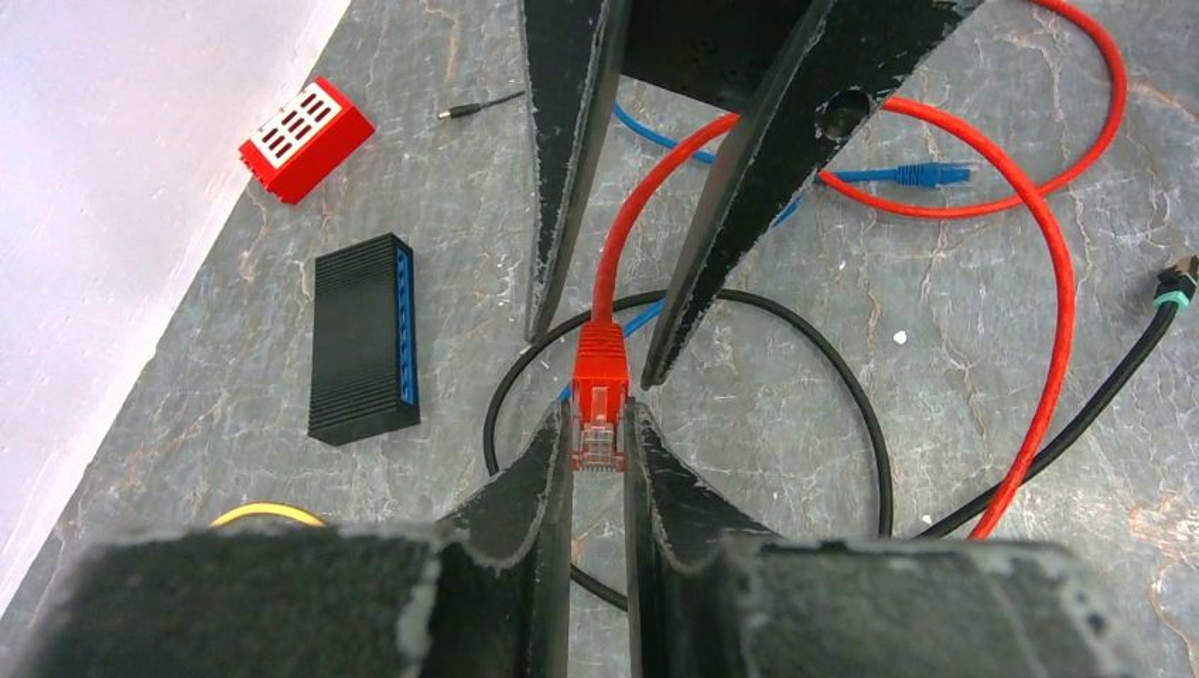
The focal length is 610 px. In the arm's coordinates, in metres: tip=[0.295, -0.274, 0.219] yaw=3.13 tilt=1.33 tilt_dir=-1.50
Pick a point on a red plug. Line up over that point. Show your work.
Red plug: at (601, 363)
Spot straight below the gripper: (601, 416)
Offset right in the picture ≈ 0.003 m
Offset up in the picture ≈ 0.010 m
Picture right, in the arm's axes = (cos(yaw), sin(yaw)) = (cos(3.13), sin(3.13)) = (-1.000, 0.012)
Picture up, in the arm's axes = (-sin(yaw), cos(yaw)) = (-0.012, -1.000)
Move = offset right × picture right + offset up × picture up = 0.003 × (-1.000, 0.012) + 0.010 × (-0.012, -1.000) = (-0.003, -0.010) m
Goal = tip + move = (0.295, -0.274) + (-0.003, -0.010) = (0.292, -0.284) m
Distance to move = √((-0.003)² + (-0.010)²) = 0.010 m
Lined up to begin with (within 0.02 m)? 0.010 < 0.02, so yes
